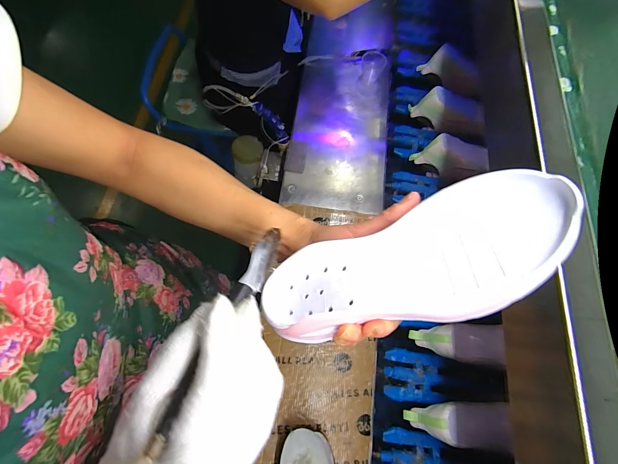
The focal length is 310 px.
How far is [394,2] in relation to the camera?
91.4 cm

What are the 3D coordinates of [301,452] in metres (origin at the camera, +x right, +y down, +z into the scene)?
(-0.012, 0.360, 0.501)

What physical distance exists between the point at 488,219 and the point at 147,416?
9.76 inches

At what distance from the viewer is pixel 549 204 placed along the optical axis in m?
0.187

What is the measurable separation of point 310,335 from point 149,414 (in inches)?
4.61

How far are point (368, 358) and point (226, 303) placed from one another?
44.9 centimetres

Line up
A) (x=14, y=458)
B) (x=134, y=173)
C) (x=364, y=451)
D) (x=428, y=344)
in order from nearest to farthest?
(x=14, y=458)
(x=134, y=173)
(x=364, y=451)
(x=428, y=344)

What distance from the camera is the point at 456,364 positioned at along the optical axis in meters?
0.598

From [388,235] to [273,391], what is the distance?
5.55 inches

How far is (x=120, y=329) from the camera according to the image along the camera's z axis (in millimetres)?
258

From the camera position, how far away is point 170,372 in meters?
0.190

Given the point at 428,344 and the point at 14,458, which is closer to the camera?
the point at 14,458

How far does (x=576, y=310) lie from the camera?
0.244 m

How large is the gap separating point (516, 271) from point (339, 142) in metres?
0.611

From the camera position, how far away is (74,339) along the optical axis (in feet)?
0.629

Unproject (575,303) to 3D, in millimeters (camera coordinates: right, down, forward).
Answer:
(214, 57, 246)

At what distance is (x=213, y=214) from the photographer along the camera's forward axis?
320 mm

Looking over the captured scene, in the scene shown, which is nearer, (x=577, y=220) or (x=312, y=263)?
(x=577, y=220)

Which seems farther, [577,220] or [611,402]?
[611,402]

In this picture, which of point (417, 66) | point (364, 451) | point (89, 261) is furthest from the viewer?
point (417, 66)

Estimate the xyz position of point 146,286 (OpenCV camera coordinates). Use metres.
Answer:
(-0.190, 0.063, 0.358)

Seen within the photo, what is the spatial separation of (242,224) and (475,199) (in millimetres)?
211

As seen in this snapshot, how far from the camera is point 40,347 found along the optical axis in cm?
16.7
